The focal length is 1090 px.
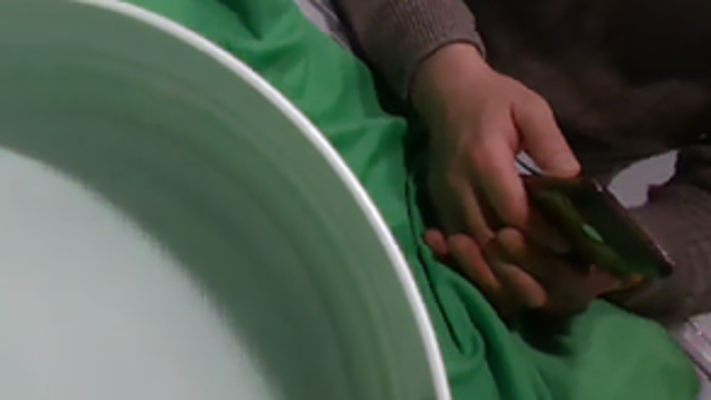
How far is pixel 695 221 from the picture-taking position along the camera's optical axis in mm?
945

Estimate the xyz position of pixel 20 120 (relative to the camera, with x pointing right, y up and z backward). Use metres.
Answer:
(-0.074, 0.018, -0.236)

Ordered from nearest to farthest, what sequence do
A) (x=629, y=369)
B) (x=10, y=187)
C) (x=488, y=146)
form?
1. (x=10, y=187)
2. (x=488, y=146)
3. (x=629, y=369)

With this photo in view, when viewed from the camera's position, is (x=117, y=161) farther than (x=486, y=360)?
No

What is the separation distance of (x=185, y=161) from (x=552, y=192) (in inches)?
18.67

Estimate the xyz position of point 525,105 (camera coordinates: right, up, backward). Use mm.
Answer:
(110, 62, -725)

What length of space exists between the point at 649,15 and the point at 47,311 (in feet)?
2.808

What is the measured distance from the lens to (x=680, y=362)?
0.834 metres

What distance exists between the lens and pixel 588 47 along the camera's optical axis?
41.00 inches

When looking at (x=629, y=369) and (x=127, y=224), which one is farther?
(x=629, y=369)

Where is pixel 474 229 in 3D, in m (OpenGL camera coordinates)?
(0.076, -0.019, -0.720)

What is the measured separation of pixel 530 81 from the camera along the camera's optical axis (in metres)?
1.065

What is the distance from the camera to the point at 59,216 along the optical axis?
23.8 cm

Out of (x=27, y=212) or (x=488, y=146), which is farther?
(x=488, y=146)

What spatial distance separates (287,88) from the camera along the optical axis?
2.409 ft

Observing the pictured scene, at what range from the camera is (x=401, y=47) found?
0.797m

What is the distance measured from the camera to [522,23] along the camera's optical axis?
1.055m

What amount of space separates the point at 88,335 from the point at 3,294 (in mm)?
21

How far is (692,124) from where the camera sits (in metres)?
1.046

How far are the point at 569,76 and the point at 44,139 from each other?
2.847 ft

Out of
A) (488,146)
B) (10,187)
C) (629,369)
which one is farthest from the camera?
(629,369)

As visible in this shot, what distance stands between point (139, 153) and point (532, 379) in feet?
1.683

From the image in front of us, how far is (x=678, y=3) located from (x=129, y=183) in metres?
0.836
